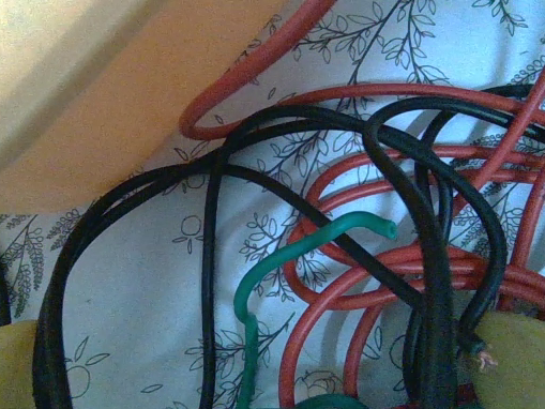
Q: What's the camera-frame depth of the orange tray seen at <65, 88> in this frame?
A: It's about 52 millimetres away.
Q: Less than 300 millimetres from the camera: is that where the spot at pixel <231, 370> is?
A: Yes
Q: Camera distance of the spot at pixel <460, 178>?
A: I'd say 97 millimetres.
